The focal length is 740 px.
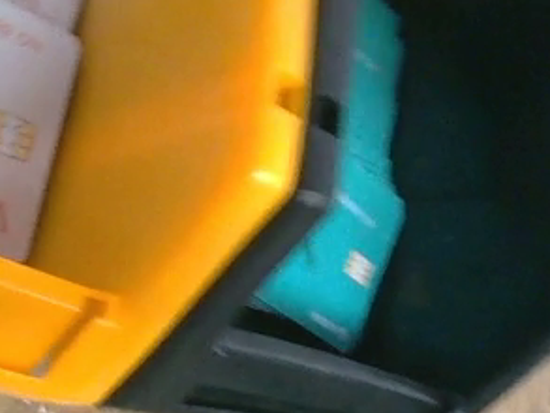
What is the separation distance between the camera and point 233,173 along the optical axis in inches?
5.01

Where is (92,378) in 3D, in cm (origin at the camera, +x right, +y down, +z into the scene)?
(-3.5, 3.3, 14.1)

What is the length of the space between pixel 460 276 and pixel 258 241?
0.378 ft

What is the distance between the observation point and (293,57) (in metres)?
0.134

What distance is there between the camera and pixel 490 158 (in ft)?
0.781

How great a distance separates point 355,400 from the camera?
0.191 m

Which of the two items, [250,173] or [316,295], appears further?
[316,295]

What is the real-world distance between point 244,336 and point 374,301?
0.096 metres

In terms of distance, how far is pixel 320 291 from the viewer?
0.226 m

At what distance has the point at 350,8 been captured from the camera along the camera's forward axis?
0.481 feet

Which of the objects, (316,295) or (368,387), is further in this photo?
(316,295)

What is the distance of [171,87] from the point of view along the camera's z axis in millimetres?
148

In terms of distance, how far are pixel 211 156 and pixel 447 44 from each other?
0.159 m

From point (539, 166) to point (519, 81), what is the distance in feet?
0.104

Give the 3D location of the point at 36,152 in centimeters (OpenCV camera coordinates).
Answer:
(-5.3, -1.2, 16.6)

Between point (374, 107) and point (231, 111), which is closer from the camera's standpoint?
point (231, 111)

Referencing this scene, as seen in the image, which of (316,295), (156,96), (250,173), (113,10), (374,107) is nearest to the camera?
(250,173)

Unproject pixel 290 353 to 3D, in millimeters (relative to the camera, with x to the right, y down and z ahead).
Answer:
(4, 34, 169)

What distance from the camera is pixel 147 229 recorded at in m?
0.139

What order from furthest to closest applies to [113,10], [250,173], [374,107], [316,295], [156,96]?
1. [374,107]
2. [316,295]
3. [113,10]
4. [156,96]
5. [250,173]

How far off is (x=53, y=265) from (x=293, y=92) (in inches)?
2.58

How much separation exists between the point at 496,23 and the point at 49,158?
0.526 feet

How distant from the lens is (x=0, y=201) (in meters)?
0.160
